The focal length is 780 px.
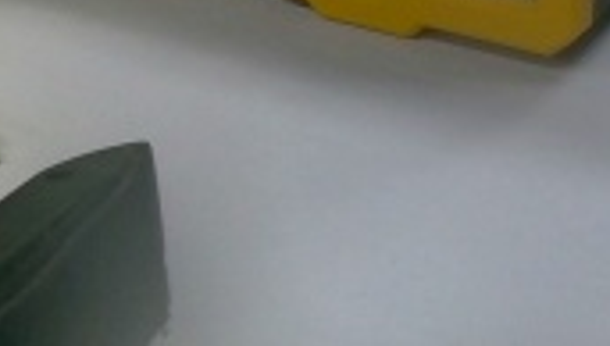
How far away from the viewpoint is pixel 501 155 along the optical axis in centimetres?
25.4

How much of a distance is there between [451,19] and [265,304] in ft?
0.50

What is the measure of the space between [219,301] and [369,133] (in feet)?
0.28

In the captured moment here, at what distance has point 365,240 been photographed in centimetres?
23.0

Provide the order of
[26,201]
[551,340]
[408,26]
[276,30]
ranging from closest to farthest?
[26,201] → [551,340] → [408,26] → [276,30]

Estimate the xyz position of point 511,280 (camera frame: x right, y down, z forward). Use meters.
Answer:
(0.056, 0.029, 0.207)

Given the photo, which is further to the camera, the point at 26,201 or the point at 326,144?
the point at 326,144

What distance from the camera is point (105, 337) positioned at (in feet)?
0.27

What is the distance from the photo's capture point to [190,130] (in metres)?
0.29

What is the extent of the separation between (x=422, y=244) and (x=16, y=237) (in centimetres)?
16.2

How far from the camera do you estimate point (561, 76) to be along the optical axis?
28.9cm

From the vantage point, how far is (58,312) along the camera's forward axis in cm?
7.5

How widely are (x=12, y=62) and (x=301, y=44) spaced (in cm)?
12.2

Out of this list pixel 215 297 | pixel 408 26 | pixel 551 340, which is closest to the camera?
pixel 551 340

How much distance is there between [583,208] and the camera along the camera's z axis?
226 millimetres

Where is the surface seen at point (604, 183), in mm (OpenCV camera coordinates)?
(95, 4, 234)

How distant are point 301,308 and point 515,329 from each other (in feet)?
0.19

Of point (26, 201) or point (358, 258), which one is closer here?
point (26, 201)

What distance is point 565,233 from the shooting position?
21.8 cm

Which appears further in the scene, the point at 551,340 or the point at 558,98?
the point at 558,98

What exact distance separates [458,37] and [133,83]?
134 mm

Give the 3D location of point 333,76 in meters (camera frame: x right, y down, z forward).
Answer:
(0.012, -0.039, 0.313)

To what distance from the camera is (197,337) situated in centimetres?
21.0
